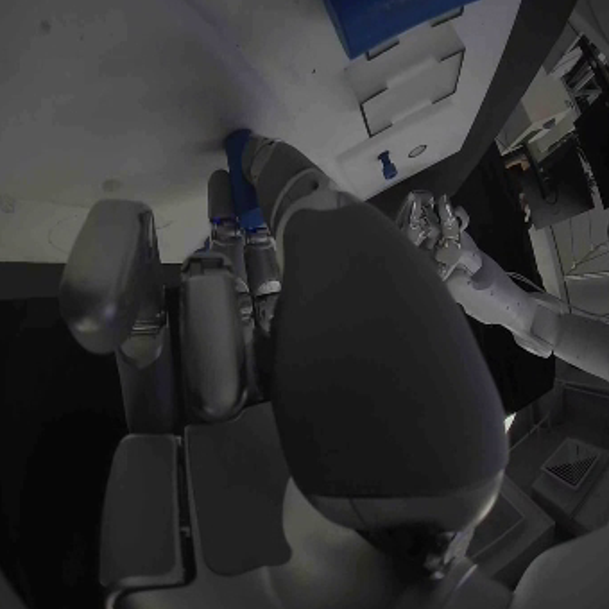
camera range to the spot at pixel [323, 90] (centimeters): 12
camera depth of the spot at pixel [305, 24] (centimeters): 7
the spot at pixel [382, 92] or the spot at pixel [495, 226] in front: spot at pixel [382, 92]
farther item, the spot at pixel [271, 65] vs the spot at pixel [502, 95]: spot at pixel [502, 95]
